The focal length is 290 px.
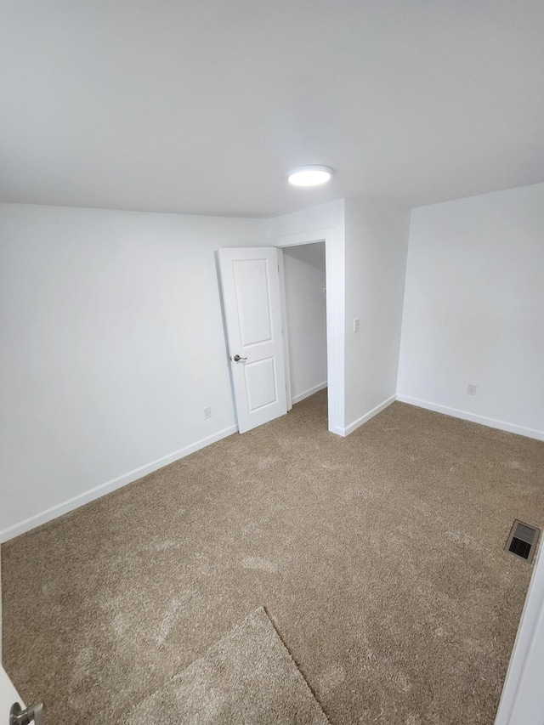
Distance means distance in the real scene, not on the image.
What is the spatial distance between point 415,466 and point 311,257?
2622 millimetres

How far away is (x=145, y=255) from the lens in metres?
2.37

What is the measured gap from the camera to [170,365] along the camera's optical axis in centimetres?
265

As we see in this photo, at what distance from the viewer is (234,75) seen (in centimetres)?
80

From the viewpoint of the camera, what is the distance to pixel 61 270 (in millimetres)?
2021

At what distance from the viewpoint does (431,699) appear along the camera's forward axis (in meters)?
1.18

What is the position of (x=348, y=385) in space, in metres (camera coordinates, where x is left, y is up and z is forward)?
(-0.76, -0.23, 2.88)

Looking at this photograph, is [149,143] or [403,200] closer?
[149,143]

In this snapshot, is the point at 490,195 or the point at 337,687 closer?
the point at 337,687

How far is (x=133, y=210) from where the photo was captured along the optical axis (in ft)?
7.32

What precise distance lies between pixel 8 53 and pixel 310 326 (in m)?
3.39

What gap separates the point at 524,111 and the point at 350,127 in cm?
67

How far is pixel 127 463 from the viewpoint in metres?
2.54

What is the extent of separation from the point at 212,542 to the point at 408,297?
315cm

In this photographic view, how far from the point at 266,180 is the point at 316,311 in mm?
2280

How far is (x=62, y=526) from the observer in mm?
2154

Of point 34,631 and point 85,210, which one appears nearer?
point 34,631

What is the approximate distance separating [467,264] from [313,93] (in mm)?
2676

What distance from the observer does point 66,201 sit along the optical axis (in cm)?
187

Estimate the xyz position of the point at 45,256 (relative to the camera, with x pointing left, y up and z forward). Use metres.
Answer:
(1.54, 0.72, 1.95)

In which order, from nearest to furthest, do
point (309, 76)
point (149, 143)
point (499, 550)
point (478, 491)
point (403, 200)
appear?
point (309, 76)
point (149, 143)
point (499, 550)
point (478, 491)
point (403, 200)

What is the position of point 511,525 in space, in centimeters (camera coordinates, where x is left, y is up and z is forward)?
(-160, -109, 192)

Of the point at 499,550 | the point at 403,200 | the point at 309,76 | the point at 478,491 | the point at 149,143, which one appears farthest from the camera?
the point at 403,200
